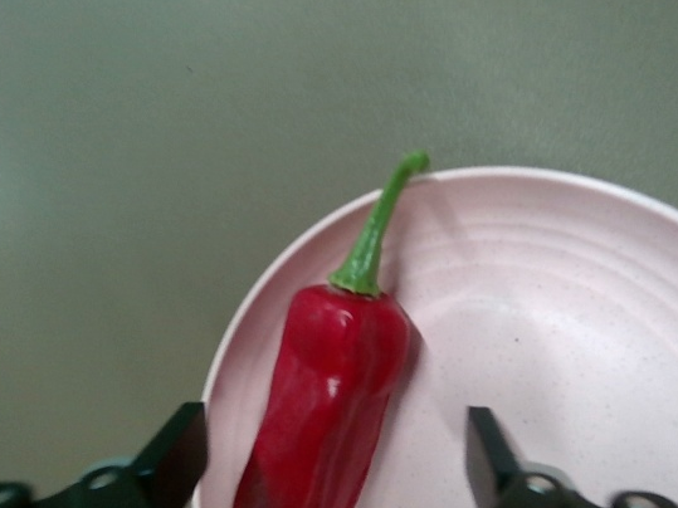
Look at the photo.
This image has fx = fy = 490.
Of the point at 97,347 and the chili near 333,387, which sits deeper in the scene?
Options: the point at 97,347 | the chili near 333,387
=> the point at 97,347
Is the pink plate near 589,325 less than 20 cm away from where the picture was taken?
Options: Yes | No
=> Yes
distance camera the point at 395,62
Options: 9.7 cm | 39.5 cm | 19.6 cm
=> 19.6 cm
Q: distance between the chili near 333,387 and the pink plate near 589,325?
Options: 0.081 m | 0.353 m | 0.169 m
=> 0.081 m
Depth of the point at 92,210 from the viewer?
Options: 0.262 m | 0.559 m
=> 0.262 m
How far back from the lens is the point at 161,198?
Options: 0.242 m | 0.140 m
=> 0.242 m
